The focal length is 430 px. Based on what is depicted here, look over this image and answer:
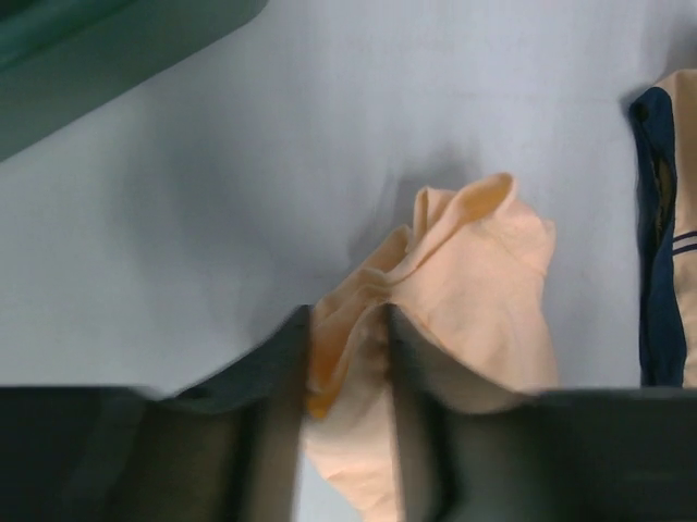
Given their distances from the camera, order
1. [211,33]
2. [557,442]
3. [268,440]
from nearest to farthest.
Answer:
[557,442] → [268,440] → [211,33]

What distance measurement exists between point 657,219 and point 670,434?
0.666 feet

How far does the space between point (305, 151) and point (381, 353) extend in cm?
7.6

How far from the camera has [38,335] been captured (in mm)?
145

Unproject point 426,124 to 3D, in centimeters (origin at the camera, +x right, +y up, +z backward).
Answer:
(2.8, 5.3, -16.2)

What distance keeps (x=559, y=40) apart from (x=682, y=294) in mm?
134

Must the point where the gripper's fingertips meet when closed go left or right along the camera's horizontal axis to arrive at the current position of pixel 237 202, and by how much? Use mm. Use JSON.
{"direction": "left", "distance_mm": 39}

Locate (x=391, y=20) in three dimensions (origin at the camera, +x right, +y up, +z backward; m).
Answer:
(0.014, 0.087, -0.150)

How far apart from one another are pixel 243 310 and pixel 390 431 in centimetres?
6.9

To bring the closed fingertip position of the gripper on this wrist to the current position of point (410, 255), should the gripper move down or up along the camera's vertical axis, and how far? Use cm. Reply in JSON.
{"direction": "up", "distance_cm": 2.1}

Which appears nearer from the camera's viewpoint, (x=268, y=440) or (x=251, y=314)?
(x=268, y=440)

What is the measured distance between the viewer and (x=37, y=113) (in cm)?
10.6

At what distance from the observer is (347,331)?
0.135m

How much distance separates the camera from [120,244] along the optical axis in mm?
144

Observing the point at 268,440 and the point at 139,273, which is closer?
the point at 268,440

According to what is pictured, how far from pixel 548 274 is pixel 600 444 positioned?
17.3 cm

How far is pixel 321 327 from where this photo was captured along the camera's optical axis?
0.139 m

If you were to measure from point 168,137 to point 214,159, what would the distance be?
1.6cm

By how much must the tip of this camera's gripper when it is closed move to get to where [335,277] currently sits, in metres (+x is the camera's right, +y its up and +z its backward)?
(-0.005, 0.012, -0.017)

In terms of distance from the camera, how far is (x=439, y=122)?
163mm

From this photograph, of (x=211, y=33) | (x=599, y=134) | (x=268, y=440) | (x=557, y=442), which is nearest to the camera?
(x=557, y=442)

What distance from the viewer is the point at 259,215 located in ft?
0.505

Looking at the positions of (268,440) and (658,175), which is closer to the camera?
(268,440)

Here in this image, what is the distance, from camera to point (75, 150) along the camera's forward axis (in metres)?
0.135

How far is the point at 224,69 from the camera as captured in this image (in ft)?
0.461

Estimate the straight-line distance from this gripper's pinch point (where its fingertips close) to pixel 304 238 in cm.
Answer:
3.3

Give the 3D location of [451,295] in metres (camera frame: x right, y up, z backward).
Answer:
(0.033, -0.010, -0.143)
